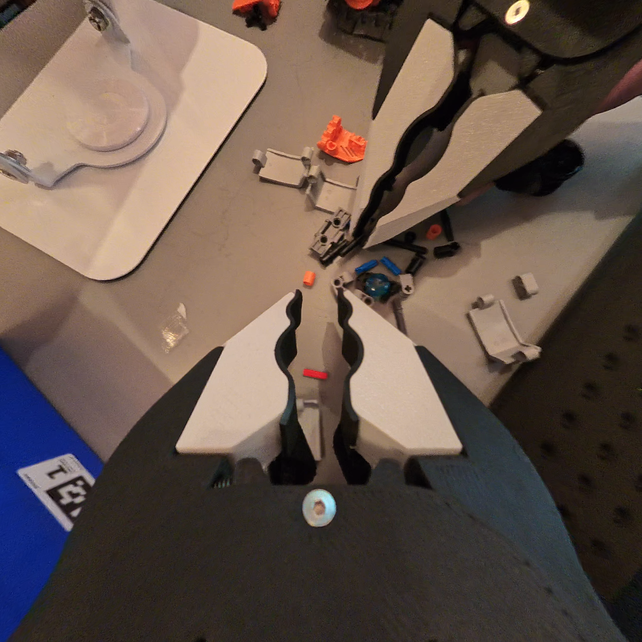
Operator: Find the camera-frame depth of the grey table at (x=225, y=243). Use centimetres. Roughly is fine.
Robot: 20 cm.
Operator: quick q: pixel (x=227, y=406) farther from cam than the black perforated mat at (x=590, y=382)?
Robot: No.
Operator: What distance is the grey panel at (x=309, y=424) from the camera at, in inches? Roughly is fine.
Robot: 7 in.
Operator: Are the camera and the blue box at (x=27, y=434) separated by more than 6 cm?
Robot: Yes.
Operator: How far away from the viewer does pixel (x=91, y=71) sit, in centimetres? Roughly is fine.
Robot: 22 cm.
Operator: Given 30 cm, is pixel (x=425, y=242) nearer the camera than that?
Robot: Yes.
